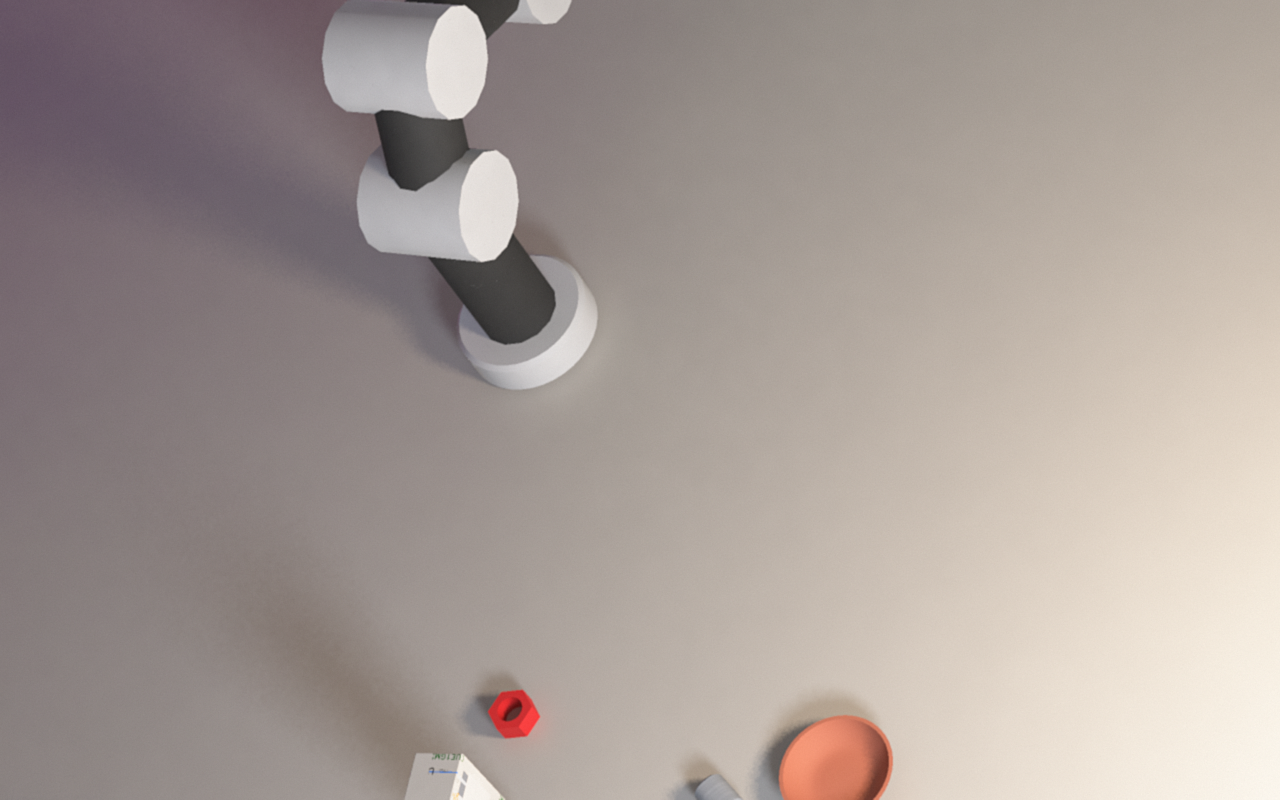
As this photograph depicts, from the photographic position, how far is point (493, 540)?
114.15 inches

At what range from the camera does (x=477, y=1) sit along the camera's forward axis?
2.851 meters

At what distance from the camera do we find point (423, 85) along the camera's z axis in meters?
2.732

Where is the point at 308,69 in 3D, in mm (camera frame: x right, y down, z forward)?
(-297, -296, 3258)

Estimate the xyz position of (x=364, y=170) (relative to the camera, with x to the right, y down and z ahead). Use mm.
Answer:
(-215, -179, 2833)

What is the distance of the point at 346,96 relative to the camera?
2778 mm

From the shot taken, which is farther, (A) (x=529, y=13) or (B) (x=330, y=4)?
(B) (x=330, y=4)

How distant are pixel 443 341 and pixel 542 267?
0.113 m

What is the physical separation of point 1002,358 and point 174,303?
2.552 ft

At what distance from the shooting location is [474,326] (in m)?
2.978

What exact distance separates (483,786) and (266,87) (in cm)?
89.0

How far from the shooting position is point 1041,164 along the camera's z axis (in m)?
2.890

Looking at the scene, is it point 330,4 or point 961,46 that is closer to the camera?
point 961,46

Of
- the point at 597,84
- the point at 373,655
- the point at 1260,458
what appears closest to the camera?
the point at 1260,458

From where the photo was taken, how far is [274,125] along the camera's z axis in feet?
10.619

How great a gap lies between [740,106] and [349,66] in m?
0.415

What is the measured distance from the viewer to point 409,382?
9.906 ft

